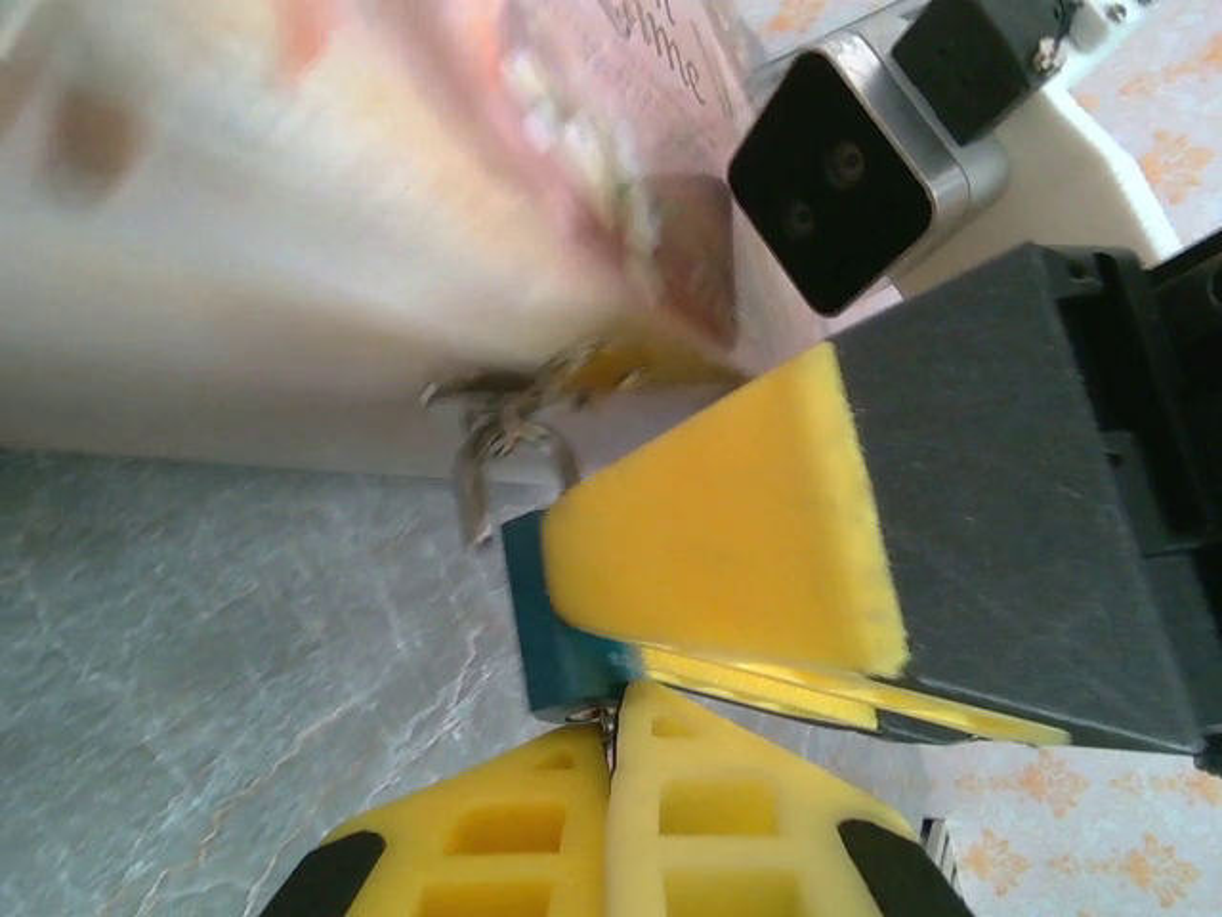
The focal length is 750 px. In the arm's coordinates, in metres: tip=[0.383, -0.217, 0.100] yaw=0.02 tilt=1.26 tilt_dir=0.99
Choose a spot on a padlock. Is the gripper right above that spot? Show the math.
Padlock: pixel (554, 640)
Spot straight below the gripper: (611, 738)
Offset right in the image ≈ -0.012 m
Offset up in the image ≈ 0.009 m
Image right, in the arm's axes = (cos(yaw), sin(yaw)) = (cos(0.02), sin(0.02)) = (1.000, 0.020)
Image up, in the arm's axes = (-sin(yaw), cos(yaw)) = (-0.020, 1.000)
Move = offset right × image right + offset up × image up = -0.012 × (1.000, 0.020) + 0.009 × (-0.020, 1.000) = (-0.012, 0.009) m
New position = tip + move = (0.383, -0.217) + (-0.012, 0.009) = (0.371, -0.208) m
Length of the move = √((-0.012)² + 0.009²) = 0.015 m
Lined up (within 0.02 m)? 0.015 < 0.02, so yes
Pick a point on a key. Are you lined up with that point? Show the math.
Key: pixel (611, 719)
Spot straight below the gripper: (611, 738)
Offset right in the image ≈ -0.007 m
Offset up in the image ≈ 0.001 m
Image right, in the arm's axes = (cos(yaw), sin(yaw)) = (cos(0.02), sin(0.02)) = (1.000, 0.020)
Image up, in the arm's axes = (-sin(yaw), cos(yaw)) = (-0.020, 1.000)
Move = offset right × image right + offset up × image up = -0.007 × (1.000, 0.020) + 0.001 × (-0.020, 1.000) = (-0.007, 0.001) m
New position = tip + move = (0.383, -0.217) + (-0.007, 0.001) = (0.376, -0.216) m
Length of the move = √((-0.007)² + 0.001²) = 0.007 m
Lined up (within 0.02 m)? 0.007 < 0.02, so yes
